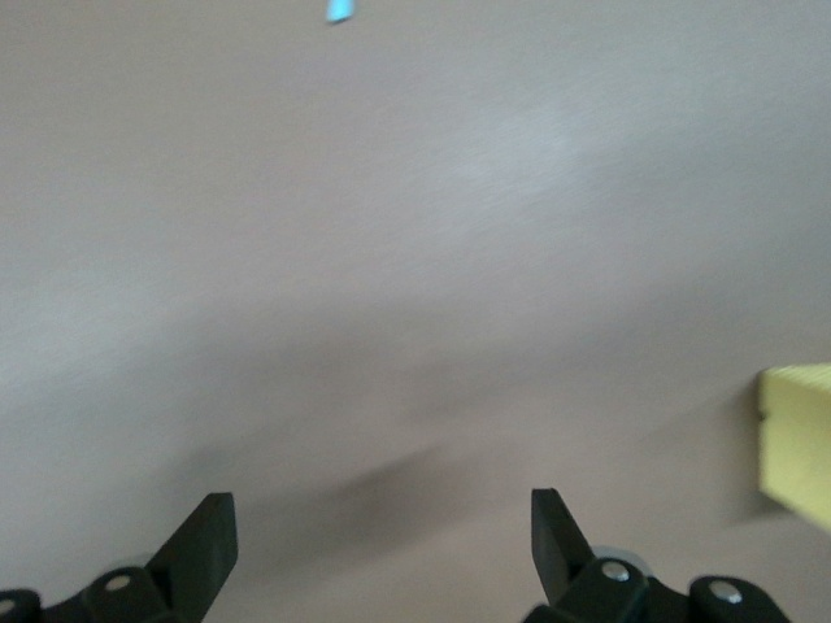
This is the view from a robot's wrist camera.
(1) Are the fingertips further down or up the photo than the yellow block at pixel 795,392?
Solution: Down
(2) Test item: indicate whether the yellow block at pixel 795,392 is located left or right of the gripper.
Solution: Right
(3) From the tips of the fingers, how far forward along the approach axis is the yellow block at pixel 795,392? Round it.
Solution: 6 cm
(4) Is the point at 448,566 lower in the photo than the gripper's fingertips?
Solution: Yes
